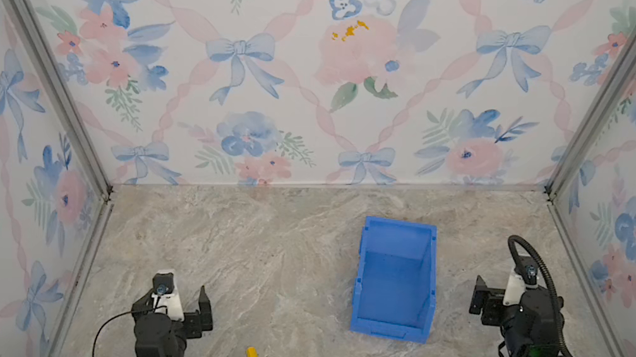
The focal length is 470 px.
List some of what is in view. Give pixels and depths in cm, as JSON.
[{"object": "blue plastic bin", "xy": [397, 269], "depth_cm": 106.4}]
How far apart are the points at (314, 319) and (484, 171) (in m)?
0.615
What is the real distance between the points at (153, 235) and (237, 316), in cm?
31.3
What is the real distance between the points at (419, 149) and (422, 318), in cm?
43.7
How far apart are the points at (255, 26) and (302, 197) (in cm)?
42.8
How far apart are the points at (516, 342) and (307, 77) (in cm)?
66.8
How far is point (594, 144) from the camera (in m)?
1.104
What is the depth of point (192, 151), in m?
1.172
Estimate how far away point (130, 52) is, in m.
0.972
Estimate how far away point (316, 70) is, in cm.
101.0
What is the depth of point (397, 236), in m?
1.156
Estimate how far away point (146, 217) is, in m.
1.171
